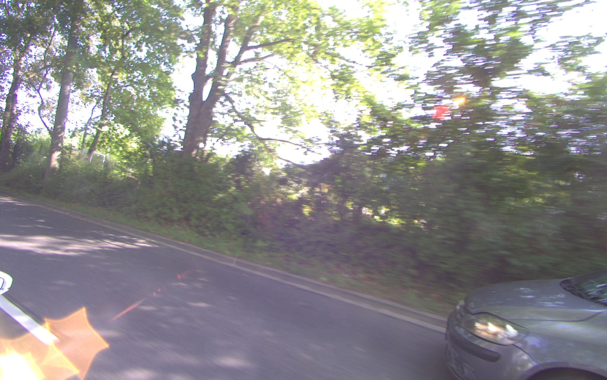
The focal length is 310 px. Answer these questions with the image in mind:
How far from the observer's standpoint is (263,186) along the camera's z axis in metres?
7.81

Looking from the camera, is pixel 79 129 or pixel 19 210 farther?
pixel 79 129

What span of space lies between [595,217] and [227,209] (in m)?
6.86

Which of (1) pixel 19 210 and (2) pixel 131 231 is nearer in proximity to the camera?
(2) pixel 131 231

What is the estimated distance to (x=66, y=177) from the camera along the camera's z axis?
11727 mm

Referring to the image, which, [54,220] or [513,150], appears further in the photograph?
[54,220]

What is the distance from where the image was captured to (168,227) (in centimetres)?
836

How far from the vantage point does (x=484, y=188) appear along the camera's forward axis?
5.13 metres

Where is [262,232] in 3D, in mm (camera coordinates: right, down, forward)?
(-966, 749, 7052)

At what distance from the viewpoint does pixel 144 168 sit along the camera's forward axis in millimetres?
9587

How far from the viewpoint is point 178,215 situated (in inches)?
326

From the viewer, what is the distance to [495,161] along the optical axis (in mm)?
4829

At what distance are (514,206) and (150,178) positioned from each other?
9.79 metres

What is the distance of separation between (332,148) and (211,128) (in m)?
4.74

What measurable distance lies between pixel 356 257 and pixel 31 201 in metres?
12.2

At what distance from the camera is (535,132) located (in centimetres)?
463

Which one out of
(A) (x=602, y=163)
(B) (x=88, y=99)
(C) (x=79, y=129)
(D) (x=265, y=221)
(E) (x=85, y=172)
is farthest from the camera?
(B) (x=88, y=99)

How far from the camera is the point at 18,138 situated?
16.9 metres

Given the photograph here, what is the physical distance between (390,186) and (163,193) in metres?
6.50

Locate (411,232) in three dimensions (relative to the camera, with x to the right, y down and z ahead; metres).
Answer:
(1.86, 0.56, 5.43)

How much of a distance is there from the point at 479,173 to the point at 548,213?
1085 millimetres

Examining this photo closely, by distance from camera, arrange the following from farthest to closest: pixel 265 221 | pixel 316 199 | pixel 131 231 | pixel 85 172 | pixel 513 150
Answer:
pixel 85 172 > pixel 131 231 > pixel 265 221 > pixel 316 199 > pixel 513 150

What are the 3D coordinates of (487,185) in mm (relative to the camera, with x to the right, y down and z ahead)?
(2912, -206, 4966)
